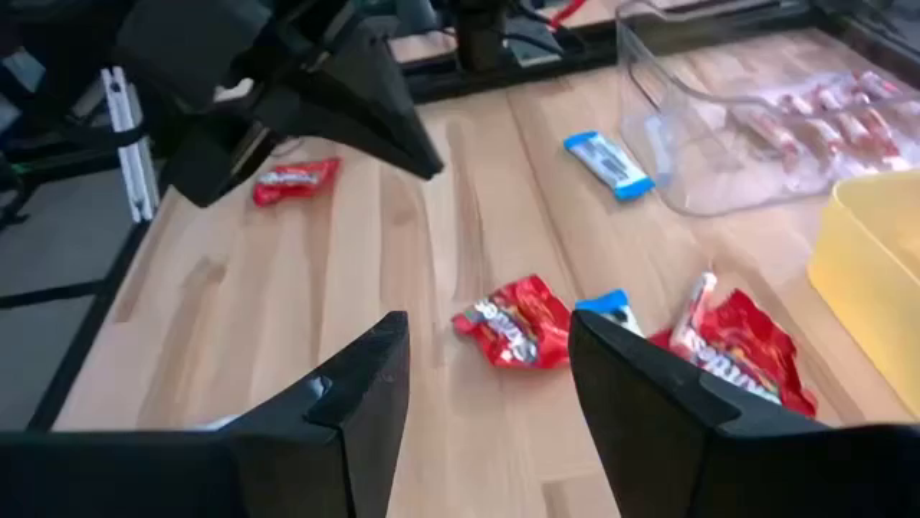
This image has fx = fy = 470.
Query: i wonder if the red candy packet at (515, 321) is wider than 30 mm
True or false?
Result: true
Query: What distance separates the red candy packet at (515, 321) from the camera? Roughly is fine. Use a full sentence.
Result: The camera is separated from the red candy packet at (515, 321) by 30 cm.
